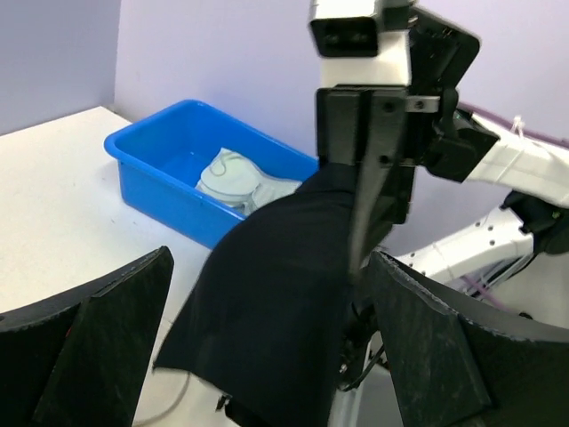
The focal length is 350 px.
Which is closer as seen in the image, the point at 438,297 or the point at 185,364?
the point at 438,297

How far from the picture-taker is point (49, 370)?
7.3 centimetres

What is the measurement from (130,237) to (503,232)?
57.4 cm

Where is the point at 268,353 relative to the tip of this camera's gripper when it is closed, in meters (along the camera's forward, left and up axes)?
(0.029, 0.001, -0.053)

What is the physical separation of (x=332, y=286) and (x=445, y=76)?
0.679 ft

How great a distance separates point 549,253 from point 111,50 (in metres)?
0.95

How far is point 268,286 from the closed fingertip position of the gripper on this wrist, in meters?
0.05

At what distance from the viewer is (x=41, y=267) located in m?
0.50

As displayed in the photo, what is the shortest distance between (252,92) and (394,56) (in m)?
0.59

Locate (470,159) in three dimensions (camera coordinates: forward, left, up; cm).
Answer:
(32.5, -17.7, 5.3)

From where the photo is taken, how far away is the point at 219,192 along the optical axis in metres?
0.74

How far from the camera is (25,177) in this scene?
0.61m

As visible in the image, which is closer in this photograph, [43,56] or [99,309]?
[99,309]

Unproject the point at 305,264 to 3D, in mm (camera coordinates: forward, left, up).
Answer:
(199, -13, -28)

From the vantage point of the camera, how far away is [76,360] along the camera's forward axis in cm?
8.2

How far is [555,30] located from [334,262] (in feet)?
2.10

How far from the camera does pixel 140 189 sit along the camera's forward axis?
60.1 centimetres

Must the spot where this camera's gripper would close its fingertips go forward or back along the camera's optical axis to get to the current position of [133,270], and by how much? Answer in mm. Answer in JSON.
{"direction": "back", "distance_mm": 35}

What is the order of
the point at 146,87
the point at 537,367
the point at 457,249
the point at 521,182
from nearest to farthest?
the point at 537,367, the point at 521,182, the point at 457,249, the point at 146,87

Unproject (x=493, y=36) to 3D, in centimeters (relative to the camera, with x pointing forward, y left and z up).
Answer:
(58.8, -36.0, 30.7)

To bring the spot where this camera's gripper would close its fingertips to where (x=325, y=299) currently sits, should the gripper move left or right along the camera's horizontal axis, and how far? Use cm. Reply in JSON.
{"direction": "right", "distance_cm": 3.0}

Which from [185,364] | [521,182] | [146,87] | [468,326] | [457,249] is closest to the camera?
[468,326]

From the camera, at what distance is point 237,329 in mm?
188

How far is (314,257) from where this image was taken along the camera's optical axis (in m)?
0.20

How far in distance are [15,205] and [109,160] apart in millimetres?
206

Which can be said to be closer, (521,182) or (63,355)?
(63,355)

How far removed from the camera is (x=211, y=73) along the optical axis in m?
0.78
